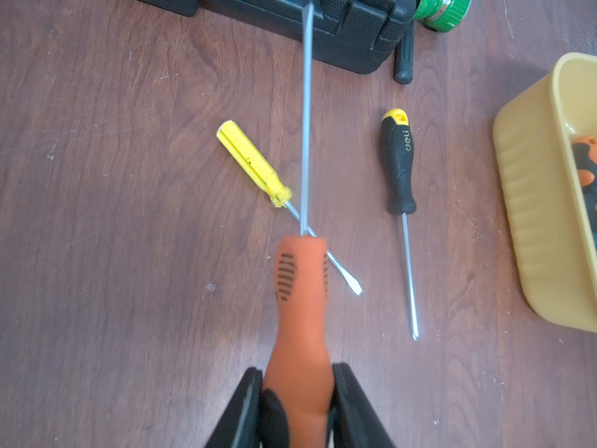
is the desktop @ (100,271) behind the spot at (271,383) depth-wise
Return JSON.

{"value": true}

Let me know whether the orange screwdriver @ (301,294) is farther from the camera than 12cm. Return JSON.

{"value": false}

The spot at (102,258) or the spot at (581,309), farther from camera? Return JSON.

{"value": "spot at (581,309)"}

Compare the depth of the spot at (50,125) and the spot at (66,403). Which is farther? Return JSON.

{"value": "spot at (50,125)"}

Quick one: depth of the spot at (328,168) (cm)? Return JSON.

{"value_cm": 22.0}

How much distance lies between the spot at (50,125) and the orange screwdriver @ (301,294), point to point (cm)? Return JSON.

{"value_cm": 20.8}

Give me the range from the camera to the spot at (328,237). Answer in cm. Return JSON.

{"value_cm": 20.9}

